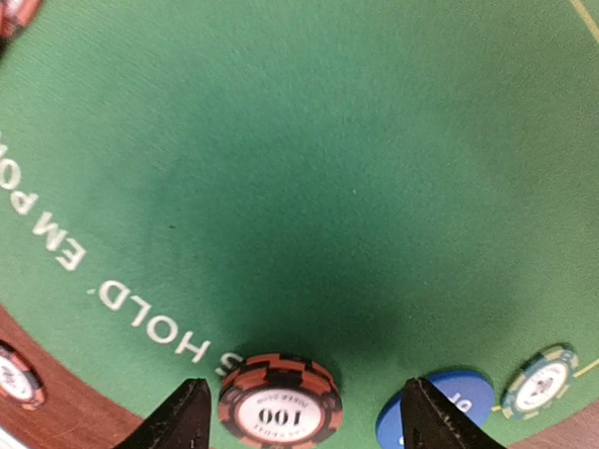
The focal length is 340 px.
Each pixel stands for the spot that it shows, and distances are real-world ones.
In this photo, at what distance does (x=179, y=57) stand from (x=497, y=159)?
8.8cm

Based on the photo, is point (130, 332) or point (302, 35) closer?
point (302, 35)

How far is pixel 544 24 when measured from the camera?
0.070 metres

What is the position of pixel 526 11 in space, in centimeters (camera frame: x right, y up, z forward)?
(6.5, 6.0, 6.9)

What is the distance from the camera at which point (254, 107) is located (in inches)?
3.09

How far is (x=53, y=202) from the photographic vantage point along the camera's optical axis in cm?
8.4

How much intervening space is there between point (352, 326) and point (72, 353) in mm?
101

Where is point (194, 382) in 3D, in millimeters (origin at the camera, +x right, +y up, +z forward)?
(-30, -46, 90)

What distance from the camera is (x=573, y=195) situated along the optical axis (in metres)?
0.086

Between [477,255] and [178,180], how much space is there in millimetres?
86

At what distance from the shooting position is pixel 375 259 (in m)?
0.091

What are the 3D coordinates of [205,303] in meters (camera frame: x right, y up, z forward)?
(-0.027, -0.023, 0.094)

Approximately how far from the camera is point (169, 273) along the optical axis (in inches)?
3.59

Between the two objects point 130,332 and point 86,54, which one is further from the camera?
point 130,332

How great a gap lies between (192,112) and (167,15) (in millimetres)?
27

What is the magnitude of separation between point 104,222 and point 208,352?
0.164ft

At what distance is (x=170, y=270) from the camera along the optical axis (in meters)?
0.091

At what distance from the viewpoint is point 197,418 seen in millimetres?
89

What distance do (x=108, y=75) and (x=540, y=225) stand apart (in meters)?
0.132

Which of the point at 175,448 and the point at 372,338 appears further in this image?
the point at 372,338

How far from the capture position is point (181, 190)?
0.084m
